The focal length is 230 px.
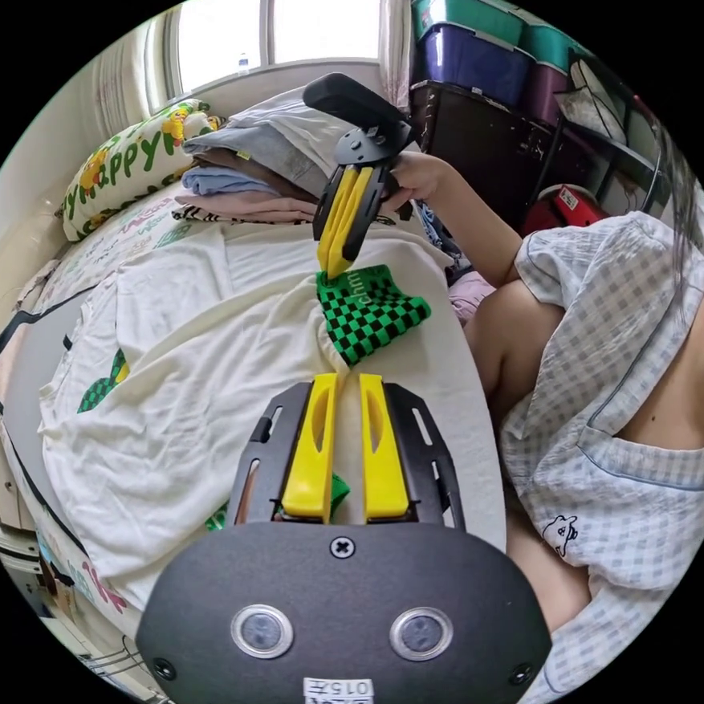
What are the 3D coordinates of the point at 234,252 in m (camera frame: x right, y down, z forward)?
(-0.182, -0.159, 0.308)

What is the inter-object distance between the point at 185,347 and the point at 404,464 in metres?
0.233

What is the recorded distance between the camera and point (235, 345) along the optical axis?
201mm

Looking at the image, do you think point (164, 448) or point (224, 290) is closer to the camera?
point (164, 448)

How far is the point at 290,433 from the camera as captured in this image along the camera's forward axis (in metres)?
0.081

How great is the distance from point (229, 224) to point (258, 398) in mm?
407

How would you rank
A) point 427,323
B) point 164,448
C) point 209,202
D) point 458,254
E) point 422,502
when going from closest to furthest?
point 422,502 < point 164,448 < point 427,323 < point 209,202 < point 458,254

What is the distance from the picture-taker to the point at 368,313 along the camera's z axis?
0.209 m

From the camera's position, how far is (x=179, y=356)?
0.614ft

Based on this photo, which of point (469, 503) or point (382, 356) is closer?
point (469, 503)

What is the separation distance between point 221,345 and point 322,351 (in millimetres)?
102

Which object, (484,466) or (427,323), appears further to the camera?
(427,323)

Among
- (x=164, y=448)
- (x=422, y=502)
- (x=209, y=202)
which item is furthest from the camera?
(x=209, y=202)

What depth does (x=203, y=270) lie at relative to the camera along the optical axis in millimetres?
274

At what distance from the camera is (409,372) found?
0.676ft

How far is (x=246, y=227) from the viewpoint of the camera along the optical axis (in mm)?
356

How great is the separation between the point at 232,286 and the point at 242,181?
286mm

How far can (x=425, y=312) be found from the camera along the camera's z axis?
21.1 cm

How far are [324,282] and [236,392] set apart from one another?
13.8cm

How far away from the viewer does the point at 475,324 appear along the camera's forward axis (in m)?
0.399

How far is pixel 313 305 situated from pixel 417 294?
125mm

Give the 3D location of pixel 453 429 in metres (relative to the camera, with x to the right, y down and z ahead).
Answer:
(0.090, 0.066, 0.179)

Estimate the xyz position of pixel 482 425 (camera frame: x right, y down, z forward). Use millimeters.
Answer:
(122, 67, 183)
